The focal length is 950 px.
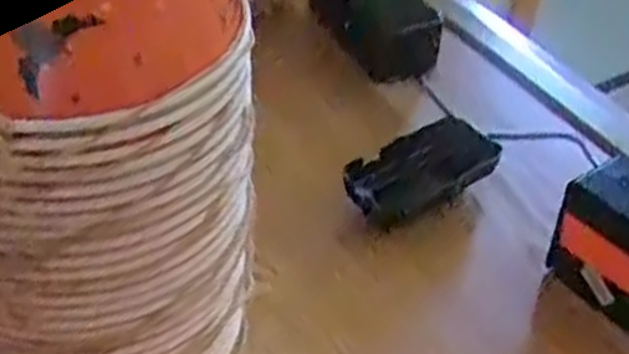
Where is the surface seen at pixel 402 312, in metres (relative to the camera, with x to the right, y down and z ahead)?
(0.051, 0.079, 0.557)

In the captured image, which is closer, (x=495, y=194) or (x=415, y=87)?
(x=495, y=194)

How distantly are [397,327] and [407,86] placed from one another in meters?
0.240

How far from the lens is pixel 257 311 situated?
54.1 centimetres

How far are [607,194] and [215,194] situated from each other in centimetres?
23.6

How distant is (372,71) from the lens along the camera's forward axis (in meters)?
0.742

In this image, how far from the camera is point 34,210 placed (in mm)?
372

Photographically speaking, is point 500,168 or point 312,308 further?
point 500,168

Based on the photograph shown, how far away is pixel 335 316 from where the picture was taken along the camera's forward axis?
1.804 feet

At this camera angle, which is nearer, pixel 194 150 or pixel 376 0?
pixel 194 150

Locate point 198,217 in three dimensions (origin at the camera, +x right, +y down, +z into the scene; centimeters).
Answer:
(-5.1, 1.8, 41.9)

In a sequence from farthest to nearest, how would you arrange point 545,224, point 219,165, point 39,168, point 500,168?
point 500,168
point 545,224
point 219,165
point 39,168

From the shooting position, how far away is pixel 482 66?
0.763 metres

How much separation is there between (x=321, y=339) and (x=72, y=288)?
0.578 ft

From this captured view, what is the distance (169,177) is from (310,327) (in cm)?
18.5

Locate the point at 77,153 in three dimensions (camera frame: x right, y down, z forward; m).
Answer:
(-0.090, -0.009, 0.363)

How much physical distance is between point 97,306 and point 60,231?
49 millimetres

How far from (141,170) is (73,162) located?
2.7 cm

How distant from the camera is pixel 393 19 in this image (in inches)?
29.06

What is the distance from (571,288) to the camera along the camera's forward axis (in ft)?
1.868

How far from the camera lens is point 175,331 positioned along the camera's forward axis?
0.454 metres

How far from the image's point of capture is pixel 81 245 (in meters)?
0.393

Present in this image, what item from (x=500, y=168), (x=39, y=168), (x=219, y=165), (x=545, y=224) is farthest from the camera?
(x=500, y=168)
